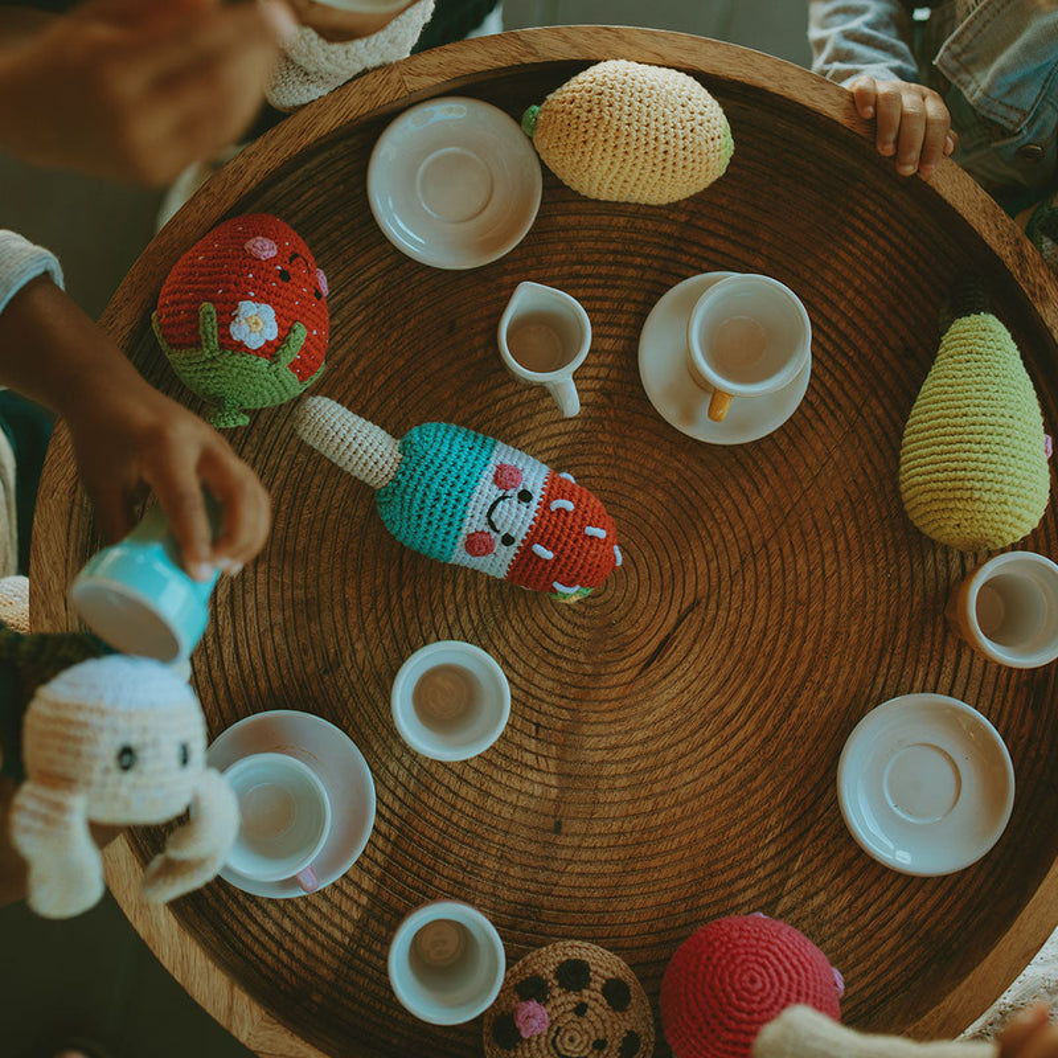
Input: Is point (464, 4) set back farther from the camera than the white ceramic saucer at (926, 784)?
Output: Yes.
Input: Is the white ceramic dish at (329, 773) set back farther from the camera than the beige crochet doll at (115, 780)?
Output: Yes.
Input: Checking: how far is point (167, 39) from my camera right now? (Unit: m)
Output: 0.466 metres.
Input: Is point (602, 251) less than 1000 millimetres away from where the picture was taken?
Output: Yes.
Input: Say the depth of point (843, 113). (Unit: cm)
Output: 75.3 centimetres.
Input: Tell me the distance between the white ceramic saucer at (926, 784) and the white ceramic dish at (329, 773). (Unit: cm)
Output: 34.9 centimetres.
